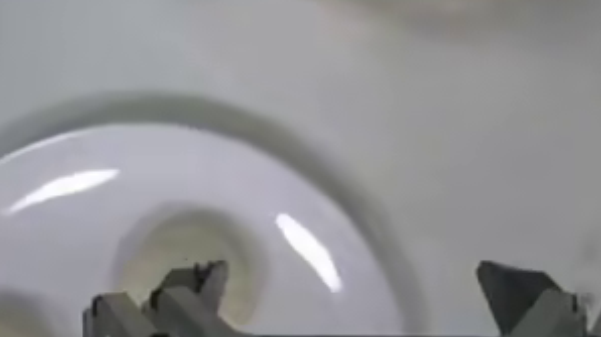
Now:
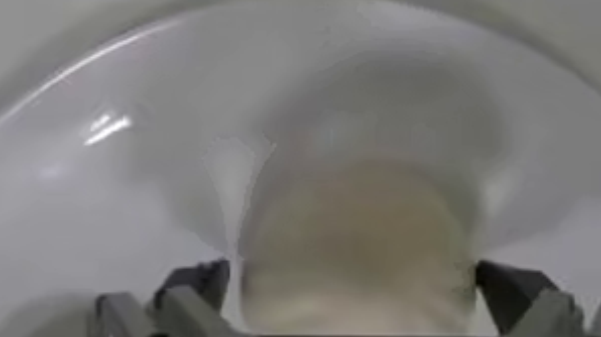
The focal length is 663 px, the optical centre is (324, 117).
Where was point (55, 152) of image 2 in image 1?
[7, 199]
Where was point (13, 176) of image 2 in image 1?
out of view
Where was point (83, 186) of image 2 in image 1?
[21, 223]
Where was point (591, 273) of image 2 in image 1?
[328, 316]
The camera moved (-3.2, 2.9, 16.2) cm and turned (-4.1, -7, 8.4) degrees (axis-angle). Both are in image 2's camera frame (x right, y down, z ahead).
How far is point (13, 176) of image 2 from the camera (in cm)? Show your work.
Same point in image 1: out of view, so can't triangulate
Estimated depth ≈ 22.9 cm
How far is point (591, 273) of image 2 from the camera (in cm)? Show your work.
Same point in image 1: (328, 316)
Lens distortion: small
With the camera's turn undone = (328, 316) rotated by (4.1, 7, -8.4) degrees = (434, 259)
Parallax in x = 434 - 591 = -157 px
Pixels from centre = 434 - 324 = 110 px
Depth = (focal length × move right - pixels from centre × move ahead) / parallax = (663 × (-3.2) - 110 × 16.2) / (-157) = (-2121.6 - 1782) / (-157) = -3903.6 / (-157) = 24.9 cm
